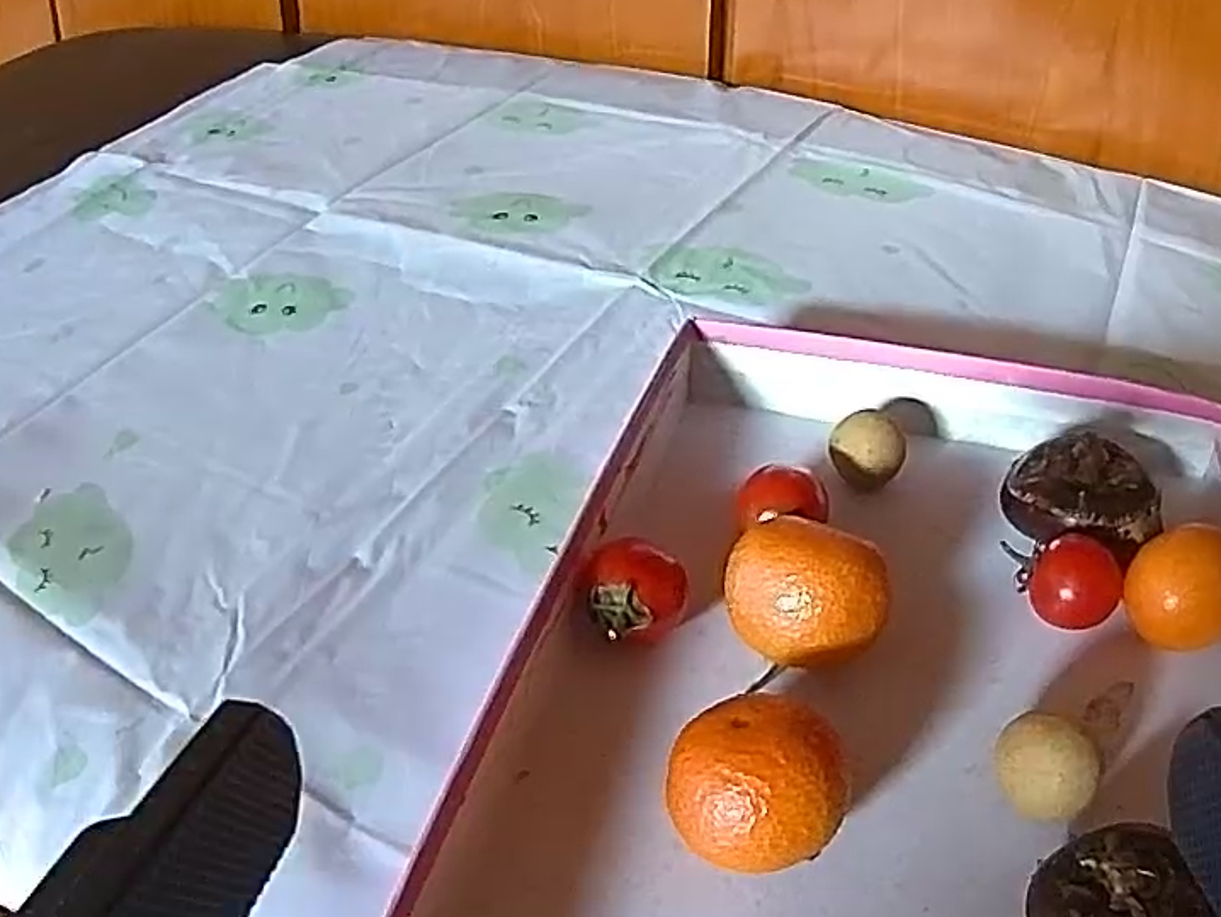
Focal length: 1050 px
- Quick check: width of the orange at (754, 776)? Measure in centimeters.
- 3.7cm
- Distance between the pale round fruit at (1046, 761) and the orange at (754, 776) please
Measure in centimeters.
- 6.9cm
